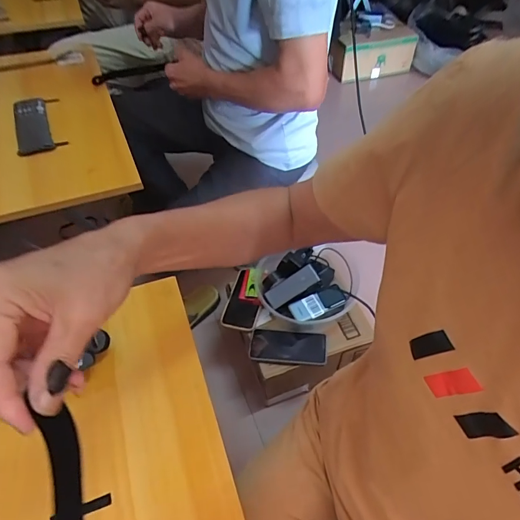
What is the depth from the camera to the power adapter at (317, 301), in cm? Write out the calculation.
Edges: (292, 316), (344, 292)
Real span across the line of sight ≈ 12.8 cm
Span in the image = √((344 - 292)² + (316 - 292)²) = 57 px
Focal length ≈ 380 px
Distance = focal length · real span / span in the image = 380 · 12.8 / 57 = 85.3 cm
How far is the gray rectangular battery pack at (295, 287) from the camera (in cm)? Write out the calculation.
Edges: (267, 302), (315, 272)
Real span across the line of sight ≈ 12.5 cm
Span in the image = √((315 - 267)² + (302 - 272)²) = 57 px
Distance = focal length · real span / span in the image = 380 · 12.5 / 57 = 83.3 cm
